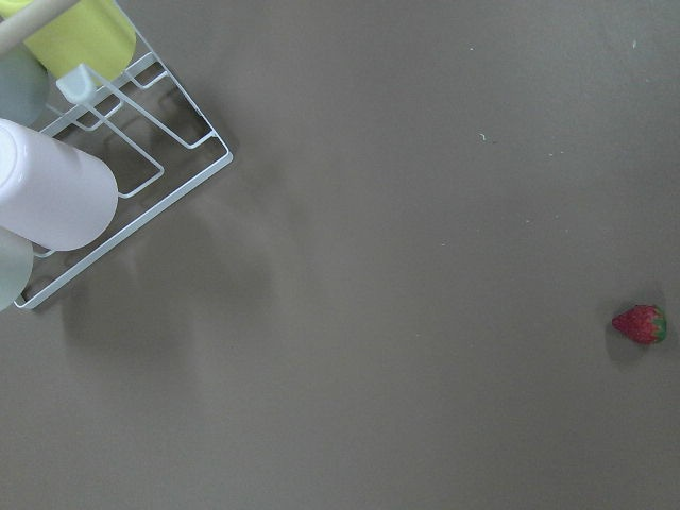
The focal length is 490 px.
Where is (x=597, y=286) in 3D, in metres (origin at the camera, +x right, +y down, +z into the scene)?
(0.212, 0.023, 0.407)

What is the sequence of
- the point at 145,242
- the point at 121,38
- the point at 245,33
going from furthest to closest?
the point at 245,33, the point at 145,242, the point at 121,38

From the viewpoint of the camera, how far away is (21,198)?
0.960 ft

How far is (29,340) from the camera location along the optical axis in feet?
1.417

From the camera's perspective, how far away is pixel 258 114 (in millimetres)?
459

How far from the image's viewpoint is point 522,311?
0.408 metres

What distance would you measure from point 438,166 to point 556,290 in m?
0.145

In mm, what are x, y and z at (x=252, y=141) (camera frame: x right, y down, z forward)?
(-81, -107, 454)

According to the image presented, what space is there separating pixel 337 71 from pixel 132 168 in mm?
210

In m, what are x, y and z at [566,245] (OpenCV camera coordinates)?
(0.190, -0.010, 0.416)

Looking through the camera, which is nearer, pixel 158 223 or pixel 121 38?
pixel 121 38

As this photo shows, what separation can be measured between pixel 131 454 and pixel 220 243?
0.189 metres

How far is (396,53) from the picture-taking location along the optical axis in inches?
18.17

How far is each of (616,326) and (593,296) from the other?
2.9cm

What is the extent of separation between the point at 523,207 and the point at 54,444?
1.458 feet

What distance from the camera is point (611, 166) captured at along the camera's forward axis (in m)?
0.427

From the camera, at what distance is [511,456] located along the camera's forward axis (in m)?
0.387

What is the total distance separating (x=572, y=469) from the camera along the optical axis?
0.382 m

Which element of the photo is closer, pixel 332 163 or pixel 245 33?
pixel 332 163

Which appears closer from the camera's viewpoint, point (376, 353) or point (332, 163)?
point (376, 353)

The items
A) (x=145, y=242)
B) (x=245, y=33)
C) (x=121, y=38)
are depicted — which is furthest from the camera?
(x=245, y=33)

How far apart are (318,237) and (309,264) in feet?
0.081

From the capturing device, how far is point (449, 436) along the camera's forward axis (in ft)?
1.288
